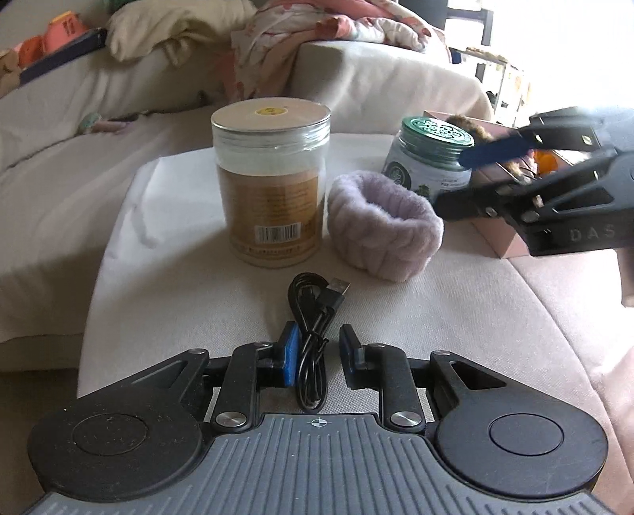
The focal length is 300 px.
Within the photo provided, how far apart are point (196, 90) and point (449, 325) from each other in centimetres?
89.6

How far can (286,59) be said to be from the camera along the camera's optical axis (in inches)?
19.39

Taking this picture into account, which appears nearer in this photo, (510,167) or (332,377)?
(332,377)

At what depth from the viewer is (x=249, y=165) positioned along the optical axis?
15.2 cm

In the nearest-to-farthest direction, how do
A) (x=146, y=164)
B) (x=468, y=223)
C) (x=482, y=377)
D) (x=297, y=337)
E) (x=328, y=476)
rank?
1. (x=328, y=476)
2. (x=482, y=377)
3. (x=297, y=337)
4. (x=468, y=223)
5. (x=146, y=164)

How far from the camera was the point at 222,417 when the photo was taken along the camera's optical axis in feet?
0.202

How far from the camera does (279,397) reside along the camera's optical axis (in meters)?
0.138

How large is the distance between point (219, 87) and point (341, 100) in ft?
1.992

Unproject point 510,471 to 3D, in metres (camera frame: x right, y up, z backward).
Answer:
(0.038, -0.041, -0.038)

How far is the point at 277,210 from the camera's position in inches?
6.83

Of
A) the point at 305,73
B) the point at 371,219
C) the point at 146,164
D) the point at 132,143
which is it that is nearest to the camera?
the point at 371,219

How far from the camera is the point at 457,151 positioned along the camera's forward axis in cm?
20.4

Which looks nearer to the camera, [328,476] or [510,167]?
[328,476]

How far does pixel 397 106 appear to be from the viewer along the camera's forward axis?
36.4 cm

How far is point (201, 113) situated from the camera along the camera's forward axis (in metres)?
0.665

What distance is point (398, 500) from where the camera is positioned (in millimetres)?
38

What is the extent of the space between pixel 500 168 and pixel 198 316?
26.3cm

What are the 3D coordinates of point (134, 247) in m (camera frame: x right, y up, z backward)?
(-0.154, 0.013, -0.216)

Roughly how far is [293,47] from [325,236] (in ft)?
1.551

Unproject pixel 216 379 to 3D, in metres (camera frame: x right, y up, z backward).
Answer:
(-0.032, -0.036, -0.083)

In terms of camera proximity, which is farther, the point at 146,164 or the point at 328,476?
the point at 146,164

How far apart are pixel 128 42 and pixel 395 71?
741 mm

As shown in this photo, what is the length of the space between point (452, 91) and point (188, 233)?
412 mm
